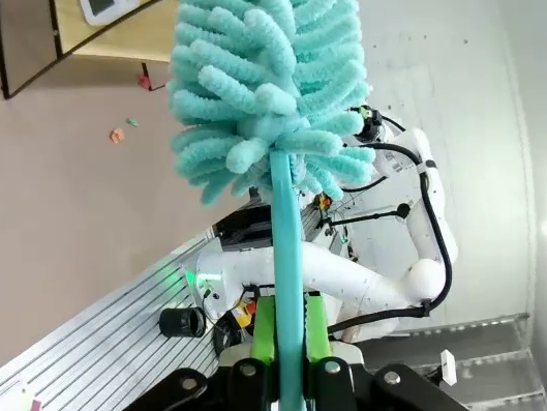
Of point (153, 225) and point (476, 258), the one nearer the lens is point (153, 225).
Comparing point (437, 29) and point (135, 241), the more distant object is point (437, 29).
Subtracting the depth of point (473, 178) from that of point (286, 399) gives -3.16m.
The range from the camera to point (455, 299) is 3.68m.
